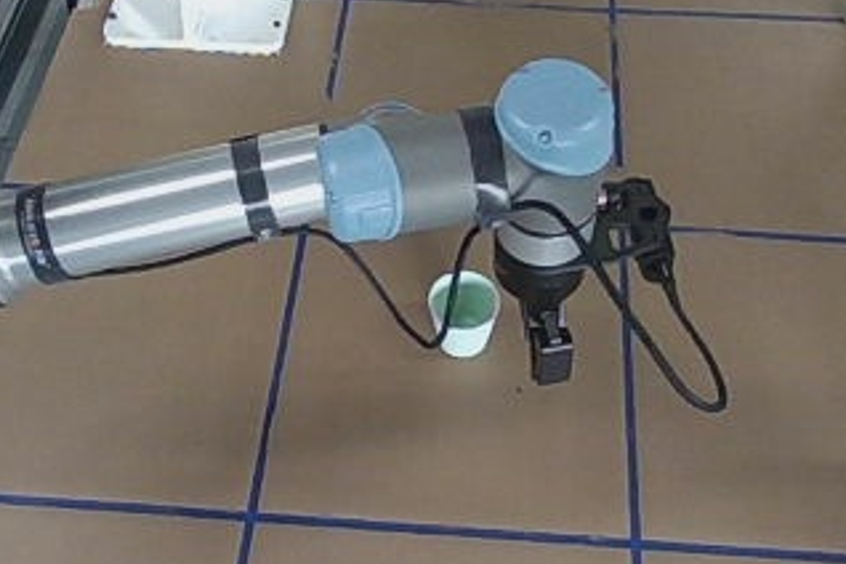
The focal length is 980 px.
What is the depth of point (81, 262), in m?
0.740
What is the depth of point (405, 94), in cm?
136.7
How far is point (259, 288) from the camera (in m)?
1.185
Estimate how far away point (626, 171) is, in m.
1.292
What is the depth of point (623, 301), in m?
1.175
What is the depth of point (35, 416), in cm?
108.9
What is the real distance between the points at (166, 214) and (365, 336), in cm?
44.9
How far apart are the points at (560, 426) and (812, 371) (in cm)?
30.1
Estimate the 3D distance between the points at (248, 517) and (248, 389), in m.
0.148
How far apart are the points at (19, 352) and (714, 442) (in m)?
0.791
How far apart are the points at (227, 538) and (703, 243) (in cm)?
66.4
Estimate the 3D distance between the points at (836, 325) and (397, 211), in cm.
73.3
